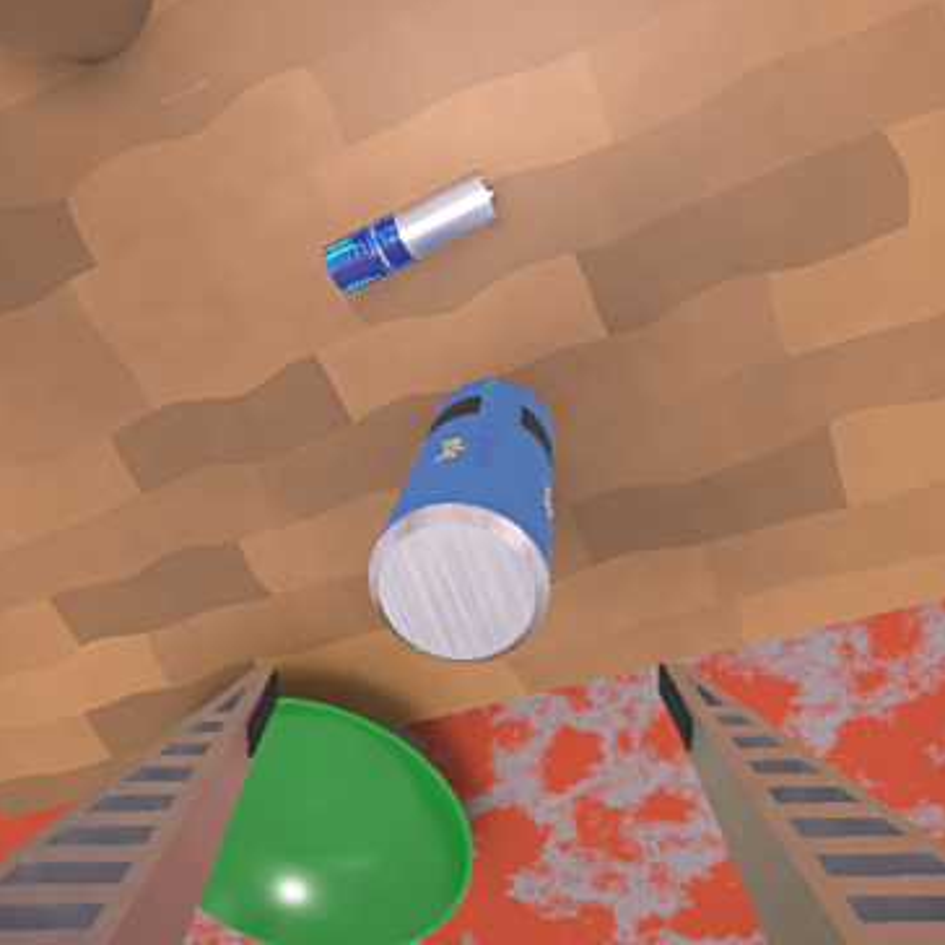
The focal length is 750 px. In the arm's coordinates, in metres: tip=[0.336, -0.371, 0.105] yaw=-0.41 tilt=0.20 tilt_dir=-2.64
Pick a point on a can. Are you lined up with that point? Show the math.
Can: pixel (471, 528)
Going straight down, the gripper lands at: (483, 590)
Error right in the picture ≈ -0.003 m
Error up in the picture ≈ 0.019 m
Picture right, in the arm's axes = (cos(yaw), sin(yaw)) = (cos(-0.41), sin(-0.41)) = (0.917, -0.399)
Picture up, in the arm's axes = (-sin(yaw), cos(yaw)) = (0.399, 0.917)
Move = error right × picture right + error up × picture up = -0.003 × (0.917, -0.399) + 0.019 × (0.399, 0.917) = (0.005, 0.019) m
Goal = tip + move = (0.336, -0.371) + (0.005, 0.019) = (0.341, -0.352) m
Distance to move = √(0.005² + 0.019²) = 0.01965 m
Lined up (within 0.02 m)? 0.01965 < 0.02, so yes
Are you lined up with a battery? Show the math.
Battery: pixel (411, 232)
Going straight down, the gripper lands at: (483, 590)
Error right in the picture ≈ -0.038 m
Error up in the picture ≈ 0.087 m
Picture right, in the arm's axes = (cos(yaw), sin(yaw)) = (cos(-0.41), sin(-0.41)) = (0.917, -0.399)
Picture up, in the arm's axes = (-sin(yaw), cos(yaw)) = (0.399, 0.917)
Move = error right × picture right + error up × picture up = -0.038 × (0.917, -0.399) + 0.087 × (0.399, 0.917) = (0.000, 0.095) m
Goal = tip + move = (0.336, -0.371) + (0.000, 0.095) = (0.336, -0.276) m
Distance to move = √(0.000² + 0.095²) = 0.095 m
Lined up (within 0.02 m)? 0.095 ≥ 0.02, so no
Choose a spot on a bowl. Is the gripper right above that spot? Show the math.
Bowl: pixel (338, 837)
Going straight down, the gripper lands at: (483, 590)
Error right in the picture ≈ -0.098 m
Error up in the picture ≈ -0.254 m
Picture right, in the arm's axes = (cos(yaw), sin(yaw)) = (cos(-0.41), sin(-0.41)) = (0.917, -0.399)
Picture up, in the arm's axes = (-sin(yaw), cos(yaw)) = (0.399, 0.917)
Move = error right × picture right + error up × picture up = -0.098 × (0.917, -0.399) + (-0.254) × (0.399, 0.917) = (-0.191, -0.194) m
Goal = tip + move = (0.336, -0.371) + (-0.191, -0.194) = (0.145, -0.565) m
Distance to move = √((-0.191)² + (-0.194)²) = 0.272 m
Lined up (within 0.02 m)? 0.272 ≥ 0.02, so no
